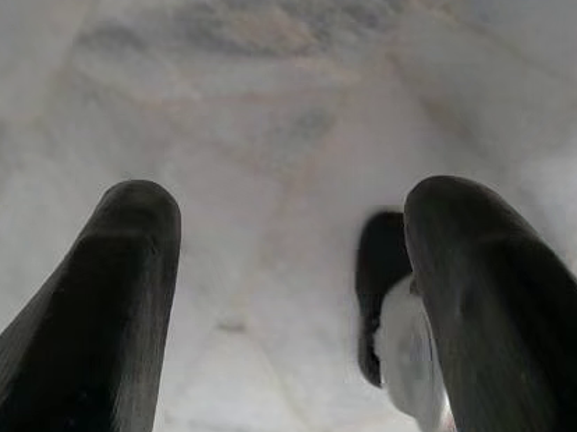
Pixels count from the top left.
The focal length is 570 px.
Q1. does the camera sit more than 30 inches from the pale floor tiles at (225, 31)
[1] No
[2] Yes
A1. 1

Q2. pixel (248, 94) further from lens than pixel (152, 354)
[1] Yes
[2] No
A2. 1

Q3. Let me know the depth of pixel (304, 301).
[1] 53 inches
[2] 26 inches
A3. 2

